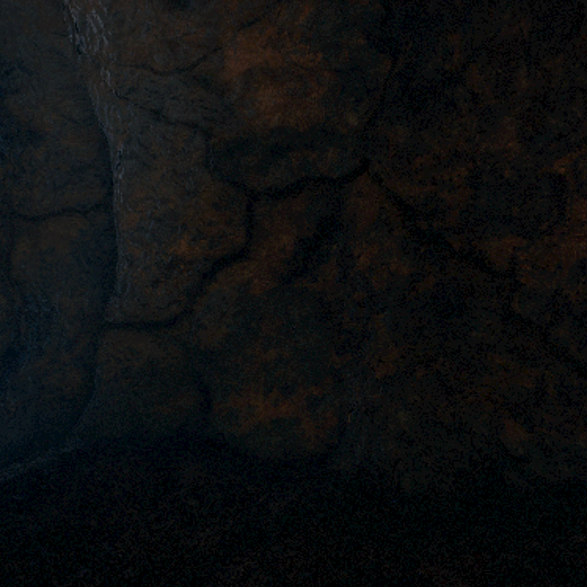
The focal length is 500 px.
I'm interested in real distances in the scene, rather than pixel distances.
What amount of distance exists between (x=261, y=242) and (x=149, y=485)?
2.29 meters

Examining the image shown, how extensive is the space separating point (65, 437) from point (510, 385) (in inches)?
164

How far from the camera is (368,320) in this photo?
14.1ft

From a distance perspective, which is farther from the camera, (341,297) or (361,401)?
(341,297)

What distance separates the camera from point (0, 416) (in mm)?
5483

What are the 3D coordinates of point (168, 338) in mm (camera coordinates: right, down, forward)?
(-1216, 463, 5192)

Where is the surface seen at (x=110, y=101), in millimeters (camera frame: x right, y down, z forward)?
(-1771, -1882, 5440)

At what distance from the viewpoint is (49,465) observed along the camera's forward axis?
400 cm

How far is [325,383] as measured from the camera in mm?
4438

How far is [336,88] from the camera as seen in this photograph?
4.59 meters

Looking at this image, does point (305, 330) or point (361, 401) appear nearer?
point (361, 401)

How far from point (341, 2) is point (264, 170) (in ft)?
4.99

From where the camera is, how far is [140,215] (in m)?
5.41

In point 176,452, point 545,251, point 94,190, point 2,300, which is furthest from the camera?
point 2,300

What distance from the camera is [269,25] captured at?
462 cm

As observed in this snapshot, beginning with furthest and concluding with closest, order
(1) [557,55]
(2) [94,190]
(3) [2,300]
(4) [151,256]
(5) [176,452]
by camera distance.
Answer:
(3) [2,300], (2) [94,190], (4) [151,256], (5) [176,452], (1) [557,55]

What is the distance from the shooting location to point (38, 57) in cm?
565

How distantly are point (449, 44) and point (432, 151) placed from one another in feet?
2.64

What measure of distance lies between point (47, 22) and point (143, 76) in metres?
1.17

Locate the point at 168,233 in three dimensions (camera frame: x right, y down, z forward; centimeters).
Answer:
(-119, -57, 517)

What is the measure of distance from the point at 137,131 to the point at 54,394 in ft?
9.09

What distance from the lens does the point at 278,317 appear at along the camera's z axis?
480 cm

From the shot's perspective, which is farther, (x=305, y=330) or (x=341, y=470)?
(x=305, y=330)
